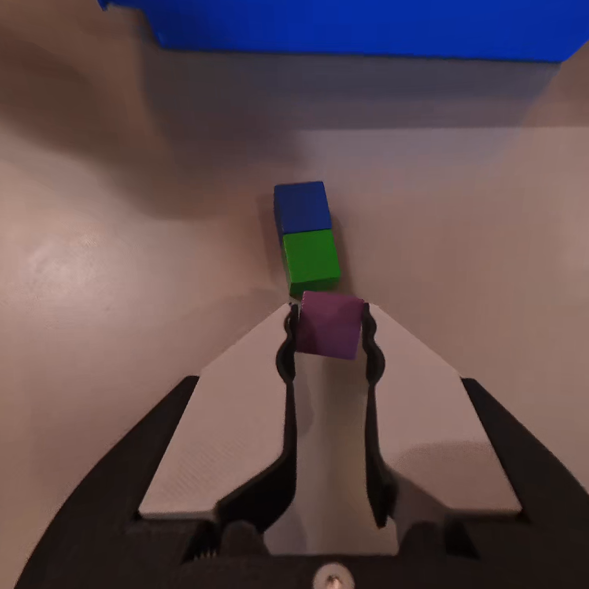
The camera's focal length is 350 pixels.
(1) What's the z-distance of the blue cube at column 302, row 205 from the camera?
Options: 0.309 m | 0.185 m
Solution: 0.185 m
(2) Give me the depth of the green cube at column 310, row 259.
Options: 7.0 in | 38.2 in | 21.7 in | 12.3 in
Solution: 7.0 in
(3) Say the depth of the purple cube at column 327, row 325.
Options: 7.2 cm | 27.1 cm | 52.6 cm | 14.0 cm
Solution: 14.0 cm
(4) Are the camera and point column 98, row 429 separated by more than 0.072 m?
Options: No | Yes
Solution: Yes
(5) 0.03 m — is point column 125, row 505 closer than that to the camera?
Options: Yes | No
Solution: No
